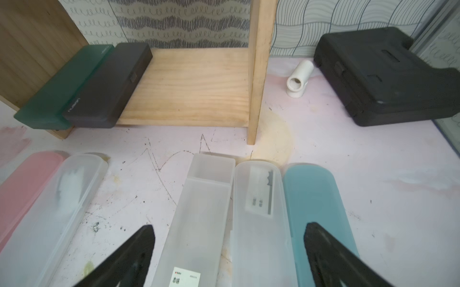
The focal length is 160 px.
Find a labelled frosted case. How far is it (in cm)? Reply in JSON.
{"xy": [262, 256], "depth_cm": 19.6}
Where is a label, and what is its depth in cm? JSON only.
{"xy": [184, 278], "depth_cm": 18.2}
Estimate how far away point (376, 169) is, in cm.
26.8
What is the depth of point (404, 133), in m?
0.302
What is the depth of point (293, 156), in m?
0.288
